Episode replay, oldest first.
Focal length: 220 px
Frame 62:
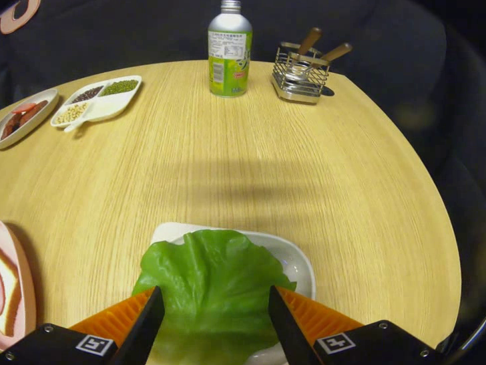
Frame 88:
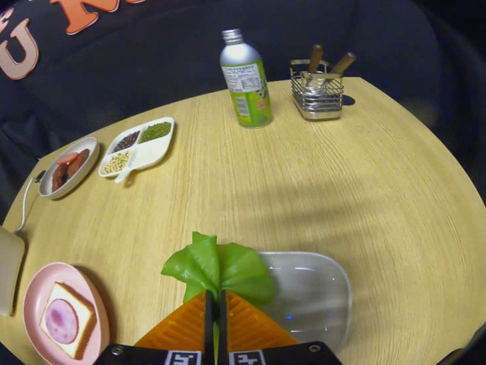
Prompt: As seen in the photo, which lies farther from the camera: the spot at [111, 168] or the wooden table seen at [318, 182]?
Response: spot at [111, 168]

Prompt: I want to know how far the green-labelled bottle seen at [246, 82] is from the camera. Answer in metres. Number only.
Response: 0.287

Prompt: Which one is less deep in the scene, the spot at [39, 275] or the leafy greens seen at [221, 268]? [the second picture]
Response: leafy greens seen at [221, 268]

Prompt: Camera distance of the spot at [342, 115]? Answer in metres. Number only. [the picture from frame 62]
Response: 0.331

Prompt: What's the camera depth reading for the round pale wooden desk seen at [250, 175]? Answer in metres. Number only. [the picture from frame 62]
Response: 0.230

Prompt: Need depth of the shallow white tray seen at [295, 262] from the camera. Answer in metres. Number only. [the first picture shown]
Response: 0.163

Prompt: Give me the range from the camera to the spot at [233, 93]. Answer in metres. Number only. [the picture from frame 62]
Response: 0.316

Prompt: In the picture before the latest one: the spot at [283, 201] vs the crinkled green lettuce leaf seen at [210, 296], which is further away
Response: spot at [283, 201]

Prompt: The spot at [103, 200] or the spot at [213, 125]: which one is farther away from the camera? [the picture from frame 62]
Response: spot at [213, 125]

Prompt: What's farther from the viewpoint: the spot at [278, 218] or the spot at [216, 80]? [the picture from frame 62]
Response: spot at [216, 80]

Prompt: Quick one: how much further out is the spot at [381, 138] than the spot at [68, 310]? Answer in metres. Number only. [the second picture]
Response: 0.141

